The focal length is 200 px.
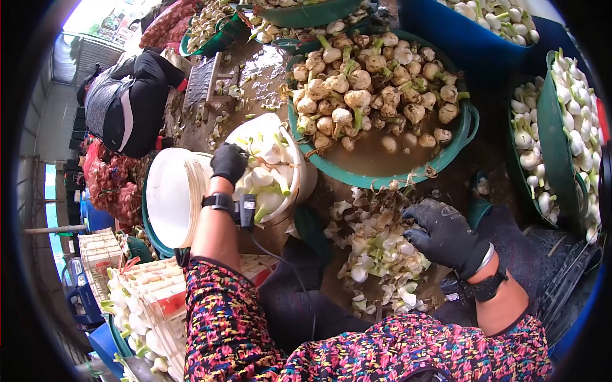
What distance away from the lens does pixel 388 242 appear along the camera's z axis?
56.8 cm

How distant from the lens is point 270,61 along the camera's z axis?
795 mm

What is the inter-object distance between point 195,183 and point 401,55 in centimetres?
67.3

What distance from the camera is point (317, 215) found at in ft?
2.297

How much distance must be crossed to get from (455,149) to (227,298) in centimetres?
58.3

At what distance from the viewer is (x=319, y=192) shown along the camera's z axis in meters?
0.714

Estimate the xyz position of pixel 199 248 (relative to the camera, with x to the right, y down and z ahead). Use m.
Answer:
(-0.180, 0.090, 0.254)

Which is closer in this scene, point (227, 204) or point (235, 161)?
point (227, 204)

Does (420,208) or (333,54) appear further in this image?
(333,54)

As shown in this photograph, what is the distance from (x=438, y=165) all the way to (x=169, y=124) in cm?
150.1

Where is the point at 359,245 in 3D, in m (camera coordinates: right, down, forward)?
(0.146, 0.186, 0.632)

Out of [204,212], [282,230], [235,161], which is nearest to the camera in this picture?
[204,212]

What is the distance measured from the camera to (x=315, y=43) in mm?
553

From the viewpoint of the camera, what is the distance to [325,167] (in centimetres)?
52.8

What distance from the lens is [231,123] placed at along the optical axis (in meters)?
0.848

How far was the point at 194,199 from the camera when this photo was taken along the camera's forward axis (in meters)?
0.435

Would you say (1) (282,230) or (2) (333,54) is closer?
(2) (333,54)

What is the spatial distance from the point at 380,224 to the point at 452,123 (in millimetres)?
388

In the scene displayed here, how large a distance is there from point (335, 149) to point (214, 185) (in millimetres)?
345

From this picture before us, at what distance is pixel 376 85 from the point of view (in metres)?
0.460

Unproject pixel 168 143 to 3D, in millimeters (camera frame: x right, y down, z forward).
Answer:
(-848, -269, 865)

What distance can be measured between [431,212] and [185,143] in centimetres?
123.3

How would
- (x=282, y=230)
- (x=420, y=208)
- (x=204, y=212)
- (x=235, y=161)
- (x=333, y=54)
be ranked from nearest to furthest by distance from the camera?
(x=420, y=208) → (x=204, y=212) → (x=235, y=161) → (x=333, y=54) → (x=282, y=230)
